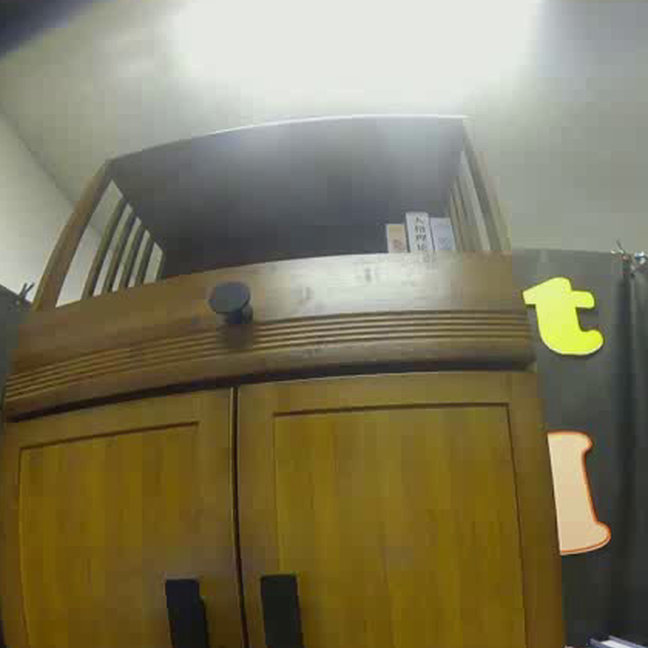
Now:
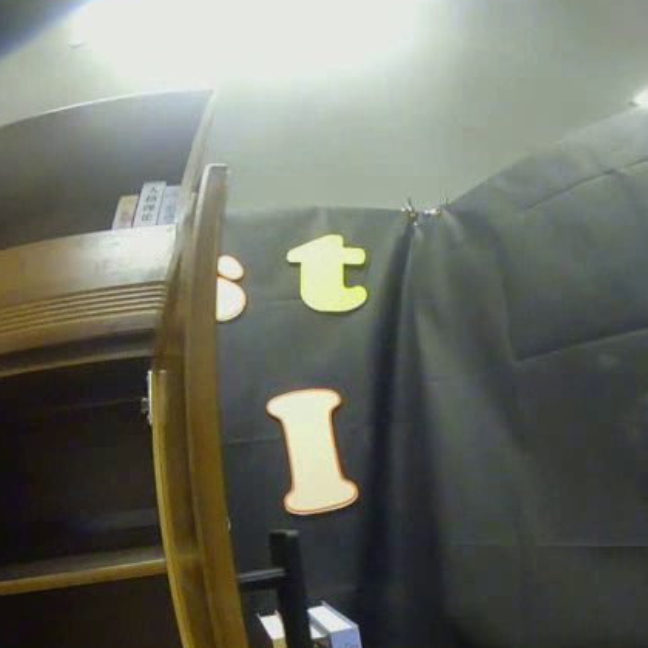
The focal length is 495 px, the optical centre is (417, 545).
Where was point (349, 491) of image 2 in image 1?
[602, 533]
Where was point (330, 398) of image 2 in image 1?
[581, 441]
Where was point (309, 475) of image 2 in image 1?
[568, 517]
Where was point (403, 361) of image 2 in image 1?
[643, 406]
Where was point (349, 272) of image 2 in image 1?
[582, 315]
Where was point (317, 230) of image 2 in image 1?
[543, 272]
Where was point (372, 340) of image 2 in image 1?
[613, 384]
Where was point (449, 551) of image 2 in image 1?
out of view
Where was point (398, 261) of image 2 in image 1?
[624, 305]
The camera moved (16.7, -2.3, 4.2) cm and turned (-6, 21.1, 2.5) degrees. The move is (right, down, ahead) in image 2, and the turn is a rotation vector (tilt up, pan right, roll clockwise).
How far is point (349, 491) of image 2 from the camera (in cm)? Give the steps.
Same point in image 1: (602, 533)
Lens distortion: too large to triangulate
Depth by eye ≈ 119.7 cm
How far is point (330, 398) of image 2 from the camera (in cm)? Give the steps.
Same point in image 1: (581, 441)
Lens distortion: too large to triangulate
Depth by eye ≈ 116.3 cm
